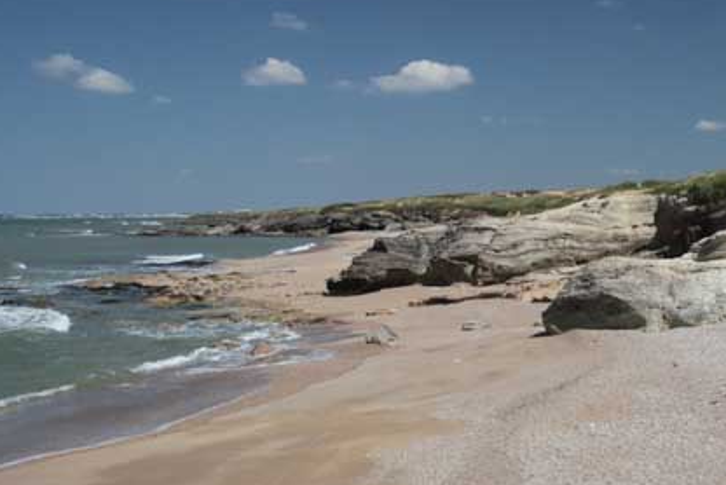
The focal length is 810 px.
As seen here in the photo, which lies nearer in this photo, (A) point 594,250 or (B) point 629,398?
(B) point 629,398

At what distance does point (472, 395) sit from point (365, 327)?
13292mm

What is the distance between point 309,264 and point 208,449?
41952 millimetres

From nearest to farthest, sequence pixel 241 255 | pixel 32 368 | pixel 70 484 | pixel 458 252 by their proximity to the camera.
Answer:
pixel 70 484
pixel 32 368
pixel 458 252
pixel 241 255

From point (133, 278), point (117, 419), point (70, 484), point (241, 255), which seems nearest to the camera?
point (70, 484)

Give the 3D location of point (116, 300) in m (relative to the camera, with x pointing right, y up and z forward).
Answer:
(-11.04, -2.84, 41.48)

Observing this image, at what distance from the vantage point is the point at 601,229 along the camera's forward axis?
3848 cm

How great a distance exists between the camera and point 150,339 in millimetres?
30334

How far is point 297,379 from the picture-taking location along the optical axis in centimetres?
2198

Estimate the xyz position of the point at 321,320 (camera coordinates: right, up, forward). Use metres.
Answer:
(-1.36, -3.07, 32.50)

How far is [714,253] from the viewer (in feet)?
74.7

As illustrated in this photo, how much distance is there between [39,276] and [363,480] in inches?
1935

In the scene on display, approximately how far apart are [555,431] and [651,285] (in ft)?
29.2

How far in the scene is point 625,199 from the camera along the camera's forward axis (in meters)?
43.6

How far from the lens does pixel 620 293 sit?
20.6 meters

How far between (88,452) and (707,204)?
26.3 meters

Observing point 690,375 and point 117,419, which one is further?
point 117,419

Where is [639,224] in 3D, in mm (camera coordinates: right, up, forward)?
(14520, 960, 40638)

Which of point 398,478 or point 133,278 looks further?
point 133,278

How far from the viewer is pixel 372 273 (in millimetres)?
38861

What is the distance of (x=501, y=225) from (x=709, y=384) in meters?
24.2

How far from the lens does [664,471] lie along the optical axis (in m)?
10.7

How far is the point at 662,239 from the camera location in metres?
34.8
